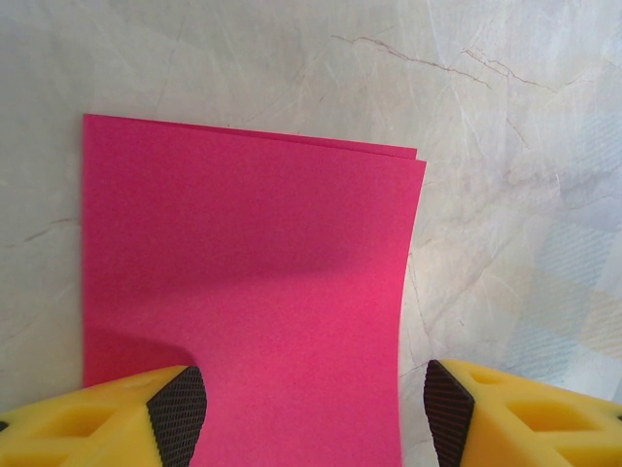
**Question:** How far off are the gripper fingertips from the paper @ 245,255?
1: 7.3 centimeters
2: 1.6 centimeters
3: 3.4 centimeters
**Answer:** 3

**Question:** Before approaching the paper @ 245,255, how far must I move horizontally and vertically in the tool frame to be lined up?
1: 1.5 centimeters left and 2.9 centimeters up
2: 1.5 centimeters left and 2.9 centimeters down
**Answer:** 1

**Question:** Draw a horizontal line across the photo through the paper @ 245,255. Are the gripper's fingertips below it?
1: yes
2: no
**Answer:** 1

